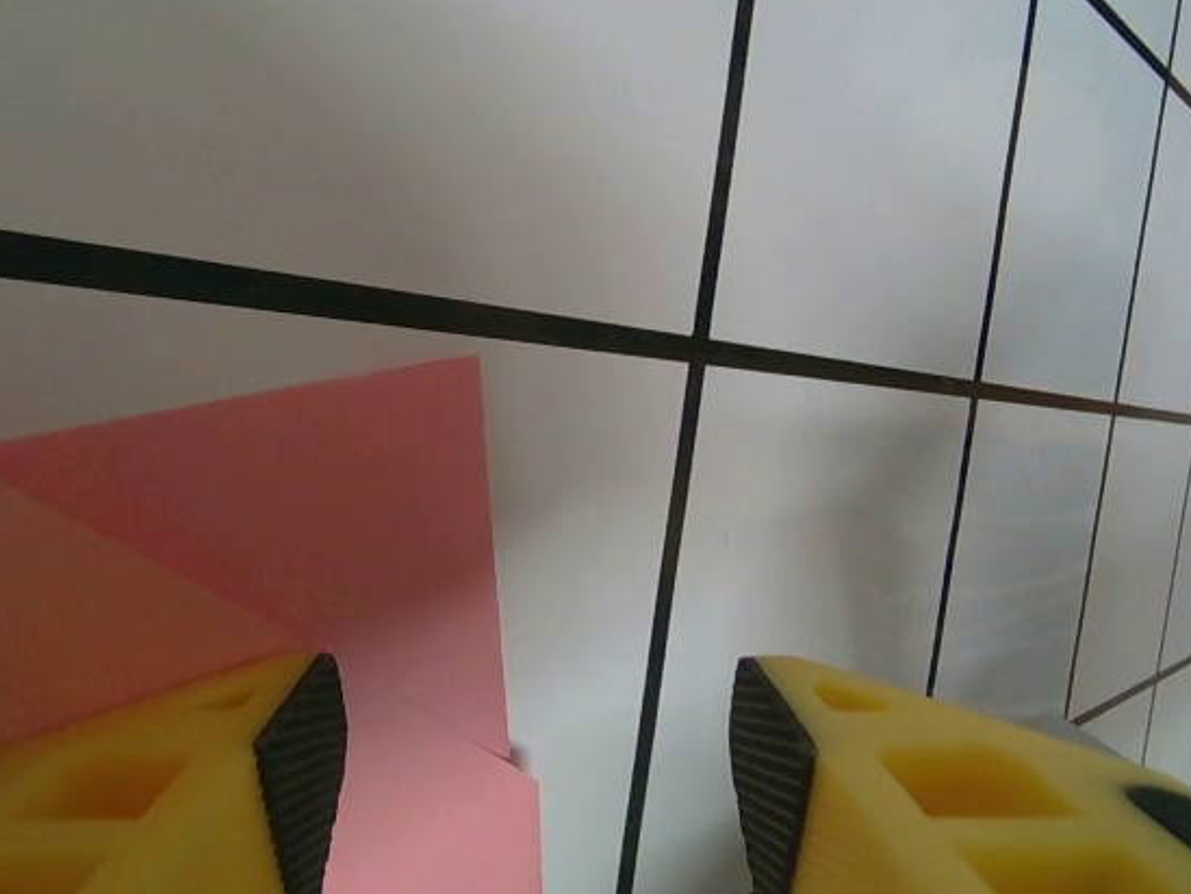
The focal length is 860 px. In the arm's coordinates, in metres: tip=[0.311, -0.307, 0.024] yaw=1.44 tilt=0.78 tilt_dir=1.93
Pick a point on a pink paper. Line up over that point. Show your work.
Pink paper: pixel (326, 506)
Going straight down, the gripper lands at: (447, 643)
Offset right in the image ≈ -0.016 m
Offset up in the image ≈ 0.020 m
Image right, in the arm's axes = (cos(yaw), sin(yaw)) = (cos(1.44), sin(1.44)) = (0.130, 0.991)
Image up, in the arm's axes = (-sin(yaw), cos(yaw)) = (-0.991, 0.130)
Move = offset right × image right + offset up × image up = -0.016 × (0.130, 0.991) + 0.020 × (-0.991, 0.130) = (-0.022, -0.013) m
Target = tip + move = (0.311, -0.307) + (-0.022, -0.013) = (0.289, -0.320) m
Length of the move = √((-0.022)² + (-0.013)²) = 0.026 m
Lined up before the move (within 0.02 m)? 0.026 ≥ 0.02, so no
